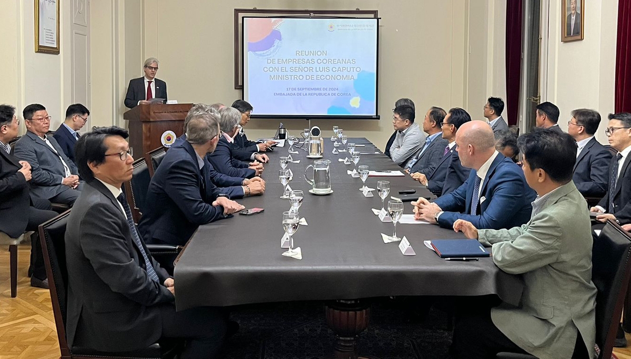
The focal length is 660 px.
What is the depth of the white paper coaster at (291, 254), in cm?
253.9
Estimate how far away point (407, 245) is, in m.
2.60
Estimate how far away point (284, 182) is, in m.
4.01
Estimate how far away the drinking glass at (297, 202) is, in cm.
323.8
